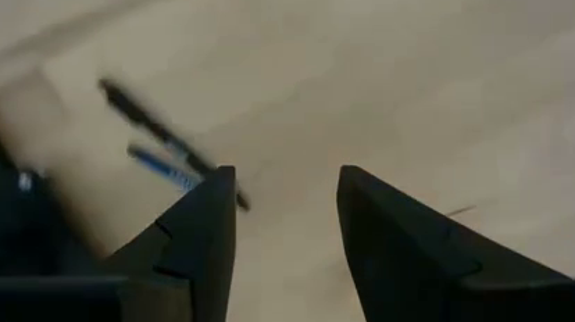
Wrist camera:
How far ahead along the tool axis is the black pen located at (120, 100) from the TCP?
21.3 centimetres
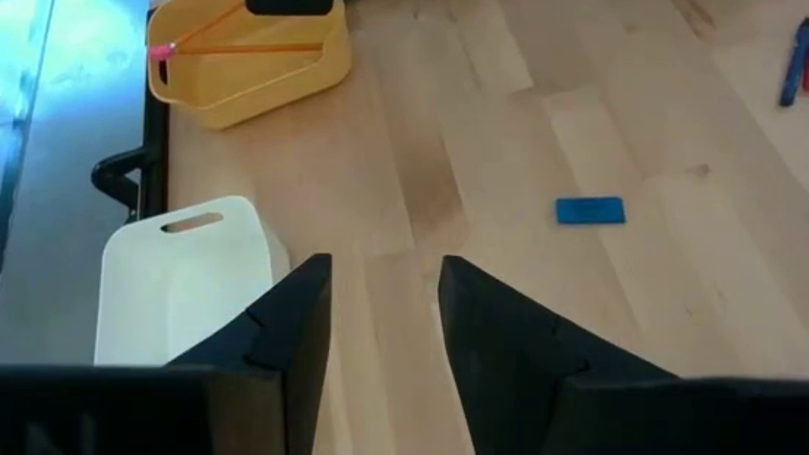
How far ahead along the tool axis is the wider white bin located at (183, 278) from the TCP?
29.8 centimetres
